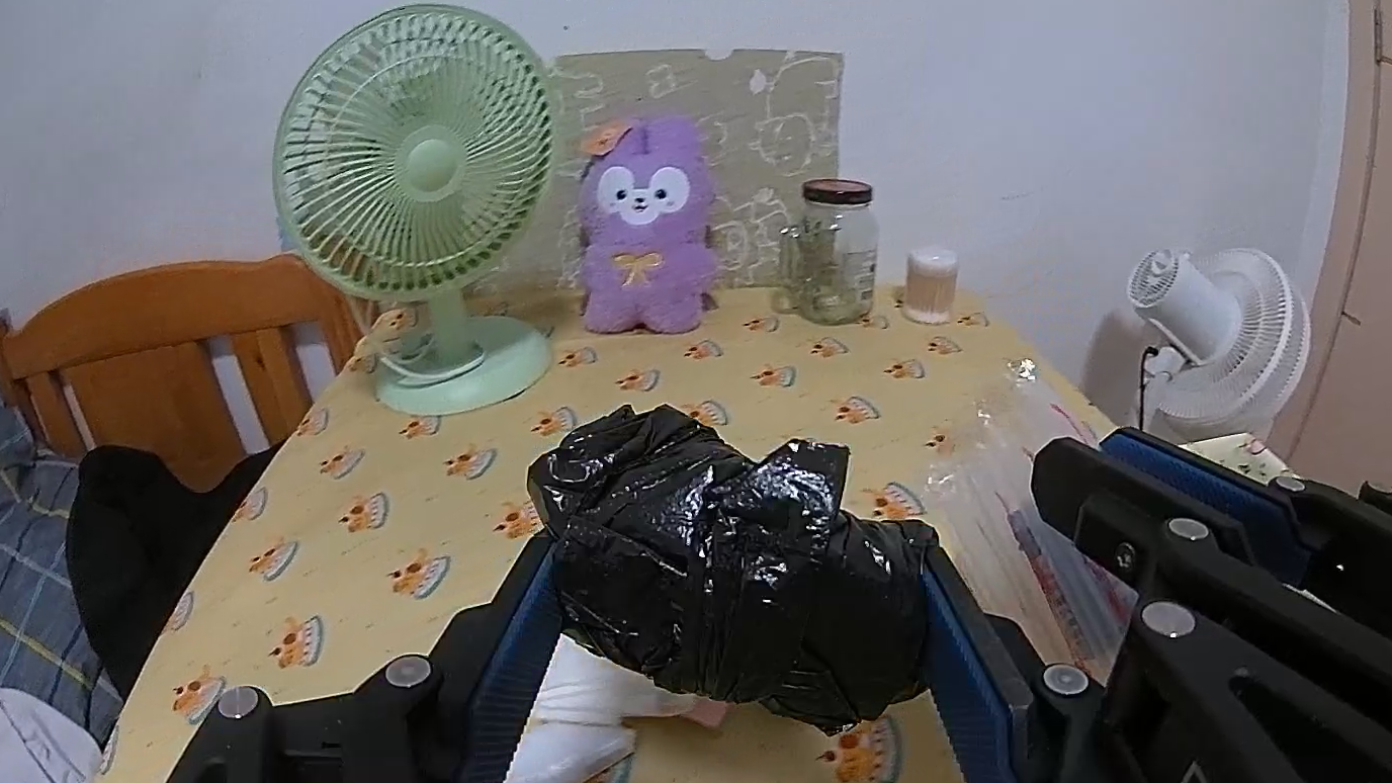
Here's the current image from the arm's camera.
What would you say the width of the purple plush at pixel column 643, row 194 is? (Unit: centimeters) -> Around 12.5 cm.
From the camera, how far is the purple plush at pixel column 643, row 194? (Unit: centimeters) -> Around 58.4 cm.
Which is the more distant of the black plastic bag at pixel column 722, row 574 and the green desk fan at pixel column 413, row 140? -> The green desk fan.
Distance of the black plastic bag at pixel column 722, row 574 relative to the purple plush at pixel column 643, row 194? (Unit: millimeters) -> Around 539 mm.
